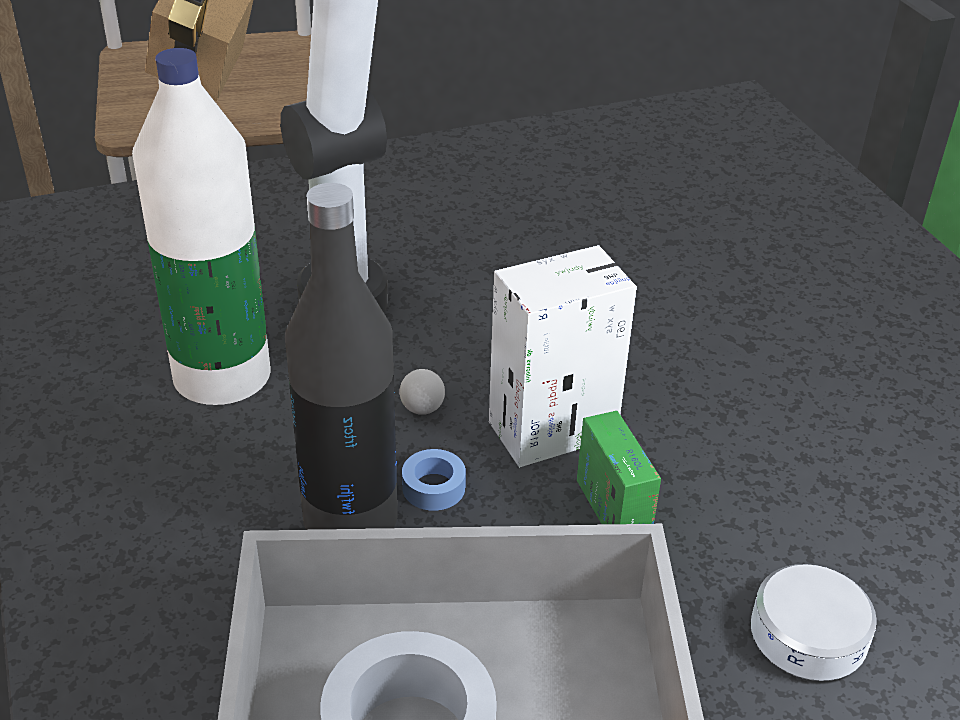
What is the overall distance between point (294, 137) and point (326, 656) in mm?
450

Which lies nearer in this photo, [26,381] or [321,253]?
[321,253]

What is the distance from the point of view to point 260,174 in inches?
54.78

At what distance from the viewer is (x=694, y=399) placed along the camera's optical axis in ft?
3.646

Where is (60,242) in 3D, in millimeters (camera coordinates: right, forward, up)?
(-435, 1279, 122)

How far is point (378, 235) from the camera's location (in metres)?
1.302

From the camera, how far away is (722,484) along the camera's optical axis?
102.9cm

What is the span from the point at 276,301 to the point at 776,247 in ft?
1.720

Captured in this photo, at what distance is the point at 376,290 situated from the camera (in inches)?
46.06

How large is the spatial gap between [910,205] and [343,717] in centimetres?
250.0

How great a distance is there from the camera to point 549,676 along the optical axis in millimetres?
874

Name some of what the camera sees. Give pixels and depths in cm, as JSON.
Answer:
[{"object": "box", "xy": [557, 350], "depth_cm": 97.2}, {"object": "bottle", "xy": [201, 238], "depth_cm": 98.0}]

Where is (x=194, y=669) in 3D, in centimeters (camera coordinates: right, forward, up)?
(-20.3, 87.5, -22.0)

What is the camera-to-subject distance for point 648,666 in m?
0.882

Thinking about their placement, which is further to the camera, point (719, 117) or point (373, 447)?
point (719, 117)

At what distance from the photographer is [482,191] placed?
1374mm

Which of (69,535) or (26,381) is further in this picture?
(26,381)

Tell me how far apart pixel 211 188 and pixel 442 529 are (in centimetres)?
32.1
